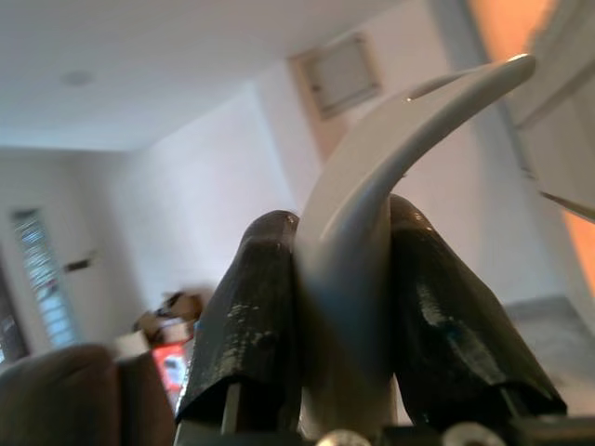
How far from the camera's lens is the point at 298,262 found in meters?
0.071

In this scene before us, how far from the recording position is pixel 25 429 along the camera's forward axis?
2.719ft

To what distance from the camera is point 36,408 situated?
0.829 m

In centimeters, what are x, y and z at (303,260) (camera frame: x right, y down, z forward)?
(0.1, 0.8, 7.0)

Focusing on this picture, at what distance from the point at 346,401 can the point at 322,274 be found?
0.026m

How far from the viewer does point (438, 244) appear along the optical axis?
0.067 metres

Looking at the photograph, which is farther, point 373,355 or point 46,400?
point 46,400

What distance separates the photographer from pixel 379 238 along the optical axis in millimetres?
65

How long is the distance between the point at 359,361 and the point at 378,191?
0.032 metres

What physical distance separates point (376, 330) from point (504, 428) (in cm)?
3.2

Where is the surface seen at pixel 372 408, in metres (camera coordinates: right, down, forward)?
(0.014, 0.037, 0.073)

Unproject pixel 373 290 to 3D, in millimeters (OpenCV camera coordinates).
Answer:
(13, 13, 66)

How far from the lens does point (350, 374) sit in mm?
71

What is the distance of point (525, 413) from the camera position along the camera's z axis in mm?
68

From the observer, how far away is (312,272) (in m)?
0.068

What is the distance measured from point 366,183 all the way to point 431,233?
0.054 feet

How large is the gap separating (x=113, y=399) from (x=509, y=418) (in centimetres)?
101.1

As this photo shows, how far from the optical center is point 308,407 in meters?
0.075

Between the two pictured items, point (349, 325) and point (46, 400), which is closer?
point (349, 325)

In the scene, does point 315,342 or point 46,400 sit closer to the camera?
point 315,342
